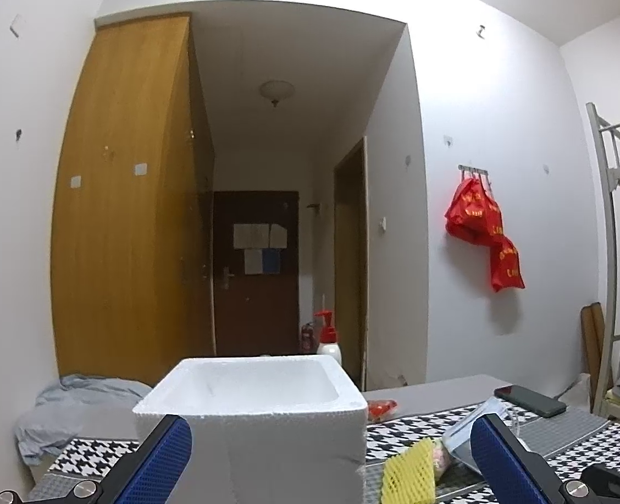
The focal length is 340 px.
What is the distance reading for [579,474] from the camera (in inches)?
10.38

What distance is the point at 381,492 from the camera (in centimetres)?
31.7

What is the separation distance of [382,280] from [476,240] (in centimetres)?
70.5

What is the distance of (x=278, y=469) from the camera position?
20.8 centimetres

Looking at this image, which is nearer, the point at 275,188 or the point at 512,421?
the point at 512,421

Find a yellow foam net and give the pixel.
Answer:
(409, 480)

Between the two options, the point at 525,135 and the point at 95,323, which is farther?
the point at 525,135

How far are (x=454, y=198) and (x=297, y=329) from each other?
289.4cm

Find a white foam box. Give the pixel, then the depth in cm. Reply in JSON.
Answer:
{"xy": [262, 447], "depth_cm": 20.8}

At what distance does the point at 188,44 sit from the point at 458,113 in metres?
1.617

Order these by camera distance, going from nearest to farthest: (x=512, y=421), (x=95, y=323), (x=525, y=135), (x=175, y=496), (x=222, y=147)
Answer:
(x=175, y=496) < (x=512, y=421) < (x=95, y=323) < (x=525, y=135) < (x=222, y=147)

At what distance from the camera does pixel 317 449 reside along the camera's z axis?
213 millimetres

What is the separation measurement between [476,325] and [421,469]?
1.492 meters

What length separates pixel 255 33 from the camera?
1.881 metres

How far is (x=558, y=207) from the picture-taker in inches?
70.57

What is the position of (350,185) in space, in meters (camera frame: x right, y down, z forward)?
(0.364, -0.611, 3.043)

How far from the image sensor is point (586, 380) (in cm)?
157.1

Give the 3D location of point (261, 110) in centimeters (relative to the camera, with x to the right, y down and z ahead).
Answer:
(-46.5, -137.4, 304.0)

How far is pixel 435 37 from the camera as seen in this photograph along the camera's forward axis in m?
1.707
